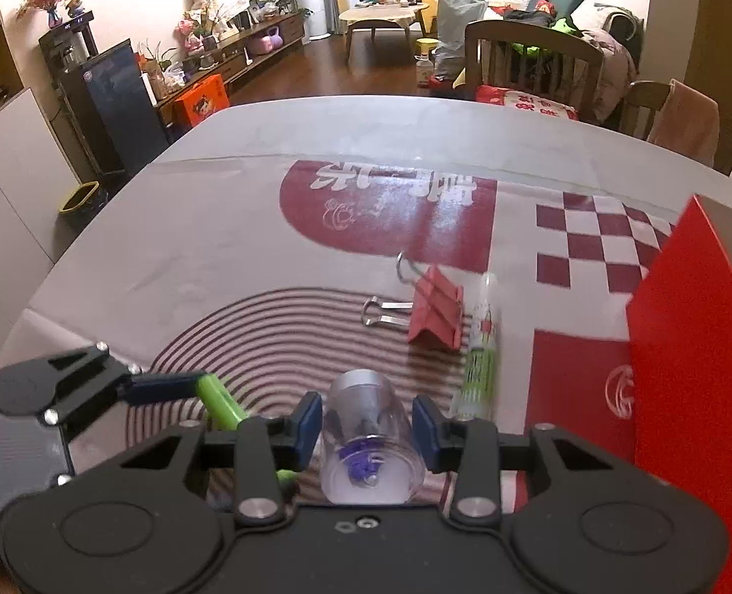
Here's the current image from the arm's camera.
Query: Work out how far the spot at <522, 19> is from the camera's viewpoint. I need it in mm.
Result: around 1556 mm
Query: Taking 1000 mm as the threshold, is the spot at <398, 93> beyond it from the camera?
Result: yes
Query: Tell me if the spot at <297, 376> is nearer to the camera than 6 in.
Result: no
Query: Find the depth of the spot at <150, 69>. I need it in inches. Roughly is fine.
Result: around 73 in
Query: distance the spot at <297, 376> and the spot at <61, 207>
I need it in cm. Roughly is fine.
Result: around 202 cm
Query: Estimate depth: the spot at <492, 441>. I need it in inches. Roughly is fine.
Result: around 3 in
